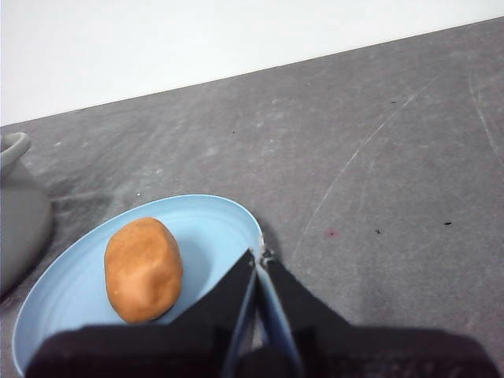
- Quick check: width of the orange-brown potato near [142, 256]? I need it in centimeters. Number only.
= 5.2
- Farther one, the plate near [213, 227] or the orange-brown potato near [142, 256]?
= plate
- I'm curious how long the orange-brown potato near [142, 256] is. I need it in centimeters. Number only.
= 7.8
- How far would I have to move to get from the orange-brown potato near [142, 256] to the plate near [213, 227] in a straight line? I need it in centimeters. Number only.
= 9.9
